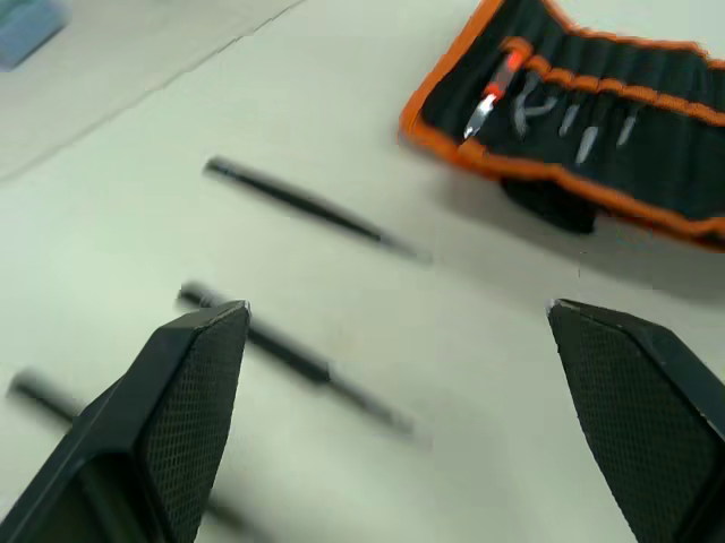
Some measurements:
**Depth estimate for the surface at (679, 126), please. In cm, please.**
22.5

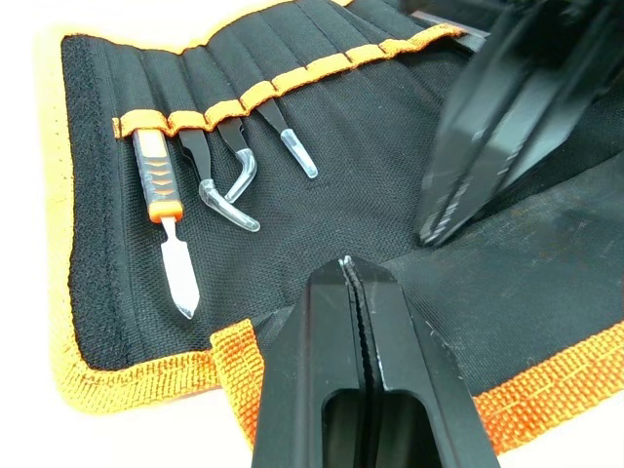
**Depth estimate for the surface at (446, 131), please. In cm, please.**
10.4

